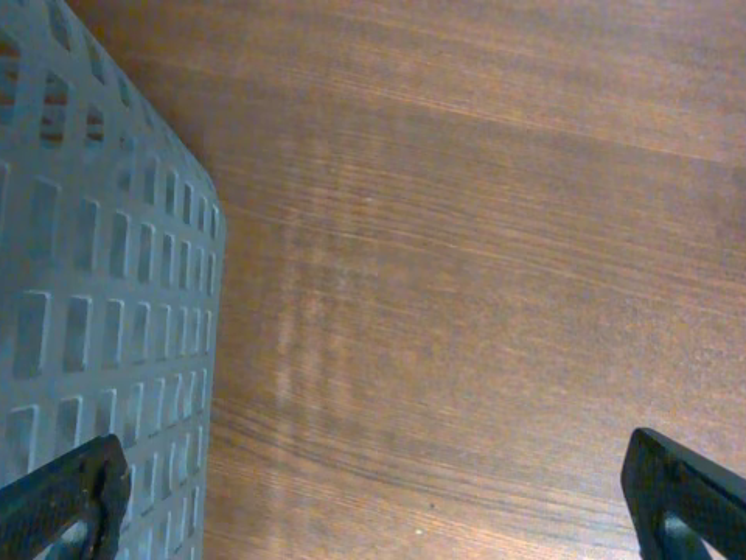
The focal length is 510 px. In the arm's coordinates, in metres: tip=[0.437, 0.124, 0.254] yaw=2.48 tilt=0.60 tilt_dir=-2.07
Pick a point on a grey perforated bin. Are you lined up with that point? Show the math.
Grey perforated bin: at (52, 313)
Spot straight below the gripper: (419, 379)
Gap right in the picture ≈ -0.114 m
Gap up in the picture ≈ 0.031 m
Picture right, in the arm's axes = (cos(yaw), sin(yaw)) = (cos(2.48), sin(2.48)) = (-0.789, 0.614)
Picture up, in the arm's axes = (-sin(yaw), cos(yaw)) = (-0.614, -0.789)
Move = gap right × picture right + gap up × picture up = -0.114 × (-0.789, 0.614) + 0.031 × (-0.614, -0.789) = (0.071, -0.094) m
Target = tip + move = (0.437, 0.124) + (0.071, -0.094) = (0.508, 0.030) m
Length of the move = √(0.071² + (-0.094)²) = 0.118 m
Lined up (within 0.02 m)? 0.118 ≥ 0.02, so no
